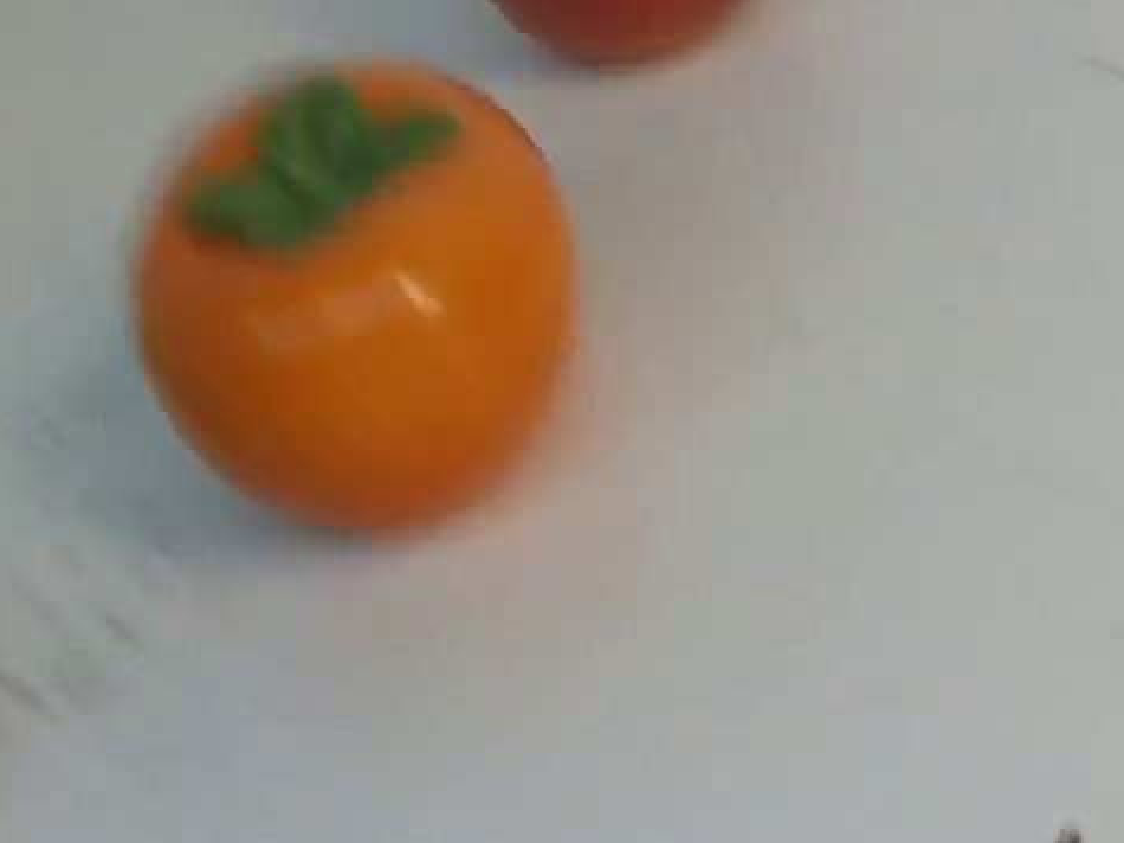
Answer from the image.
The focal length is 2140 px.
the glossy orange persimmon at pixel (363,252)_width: 78 mm
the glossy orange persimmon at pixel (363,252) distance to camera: 359 mm
